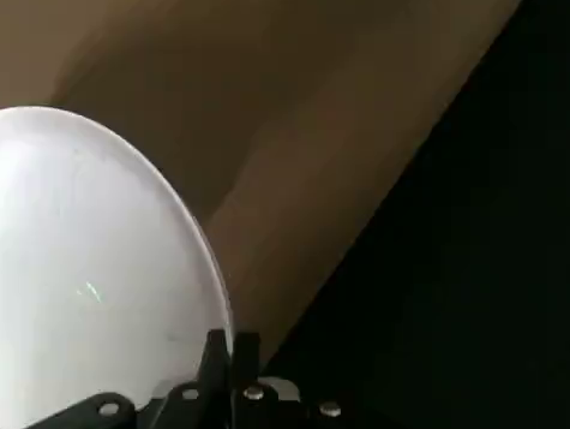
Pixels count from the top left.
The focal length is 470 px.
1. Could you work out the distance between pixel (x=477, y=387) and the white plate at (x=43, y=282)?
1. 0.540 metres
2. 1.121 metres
1.
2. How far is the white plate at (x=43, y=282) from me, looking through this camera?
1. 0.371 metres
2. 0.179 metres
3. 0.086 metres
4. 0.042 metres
2.
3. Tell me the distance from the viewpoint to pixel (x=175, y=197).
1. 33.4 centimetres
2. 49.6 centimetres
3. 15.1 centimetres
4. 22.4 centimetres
3.
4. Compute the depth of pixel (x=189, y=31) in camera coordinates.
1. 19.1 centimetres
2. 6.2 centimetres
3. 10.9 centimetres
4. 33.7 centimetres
4.
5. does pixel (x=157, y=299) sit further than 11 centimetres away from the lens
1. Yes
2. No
1.
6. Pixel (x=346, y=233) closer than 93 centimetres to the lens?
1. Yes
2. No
1.
